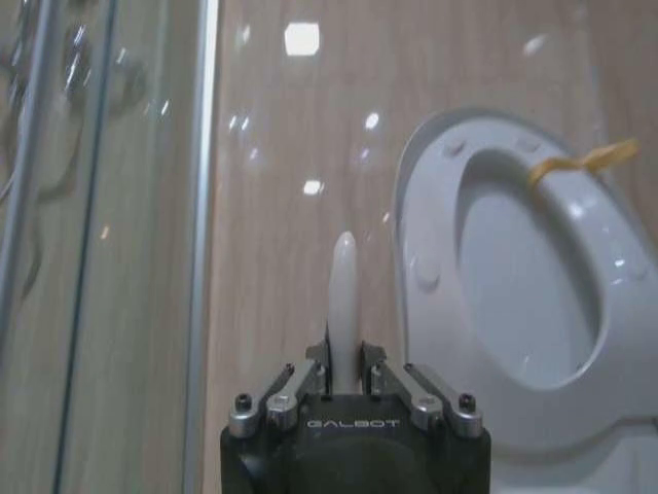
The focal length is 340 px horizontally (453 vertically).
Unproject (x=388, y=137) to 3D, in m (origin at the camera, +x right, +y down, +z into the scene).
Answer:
(0.151, -0.238, 0.883)

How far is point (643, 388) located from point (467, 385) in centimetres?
22.5

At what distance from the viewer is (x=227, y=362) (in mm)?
744

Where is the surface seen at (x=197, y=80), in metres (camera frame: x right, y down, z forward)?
(-0.345, -0.341, 0.855)

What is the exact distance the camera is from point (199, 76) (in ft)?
2.81

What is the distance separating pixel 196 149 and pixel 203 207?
0.12 m

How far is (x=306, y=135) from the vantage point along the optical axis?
88.2 centimetres

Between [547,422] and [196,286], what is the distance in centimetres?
67.2

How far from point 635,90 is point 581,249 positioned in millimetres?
575

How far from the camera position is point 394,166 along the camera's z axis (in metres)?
0.85

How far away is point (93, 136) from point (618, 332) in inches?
42.86

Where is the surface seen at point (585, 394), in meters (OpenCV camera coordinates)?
(0.335, 0.136, 0.433)

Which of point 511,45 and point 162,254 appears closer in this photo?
point 162,254

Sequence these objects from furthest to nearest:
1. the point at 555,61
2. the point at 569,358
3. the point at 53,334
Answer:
the point at 555,61
the point at 53,334
the point at 569,358

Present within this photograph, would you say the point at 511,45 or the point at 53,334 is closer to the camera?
the point at 53,334

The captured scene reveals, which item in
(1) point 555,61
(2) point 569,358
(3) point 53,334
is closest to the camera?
(2) point 569,358

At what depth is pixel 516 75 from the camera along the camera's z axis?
91.1cm

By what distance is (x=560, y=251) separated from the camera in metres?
0.53

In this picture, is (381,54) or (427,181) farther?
(381,54)

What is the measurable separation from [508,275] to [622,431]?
20.8cm

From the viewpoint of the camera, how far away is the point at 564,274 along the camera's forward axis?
20.63 inches

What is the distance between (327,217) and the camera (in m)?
0.84

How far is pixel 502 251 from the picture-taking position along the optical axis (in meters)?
0.55
